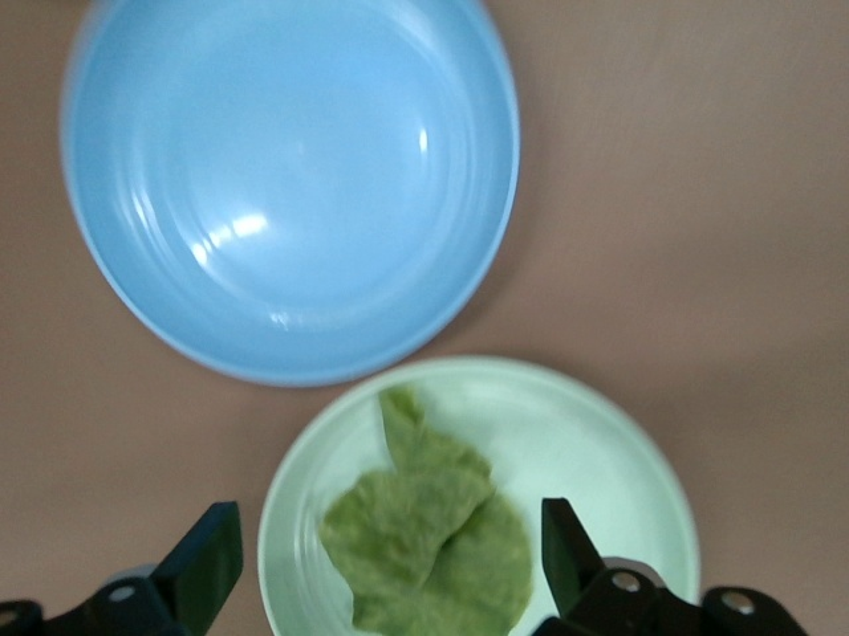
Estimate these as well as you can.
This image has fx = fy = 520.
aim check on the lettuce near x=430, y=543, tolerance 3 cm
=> nope
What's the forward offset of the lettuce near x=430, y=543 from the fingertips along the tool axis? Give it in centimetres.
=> The lettuce near x=430, y=543: 4.9 cm.
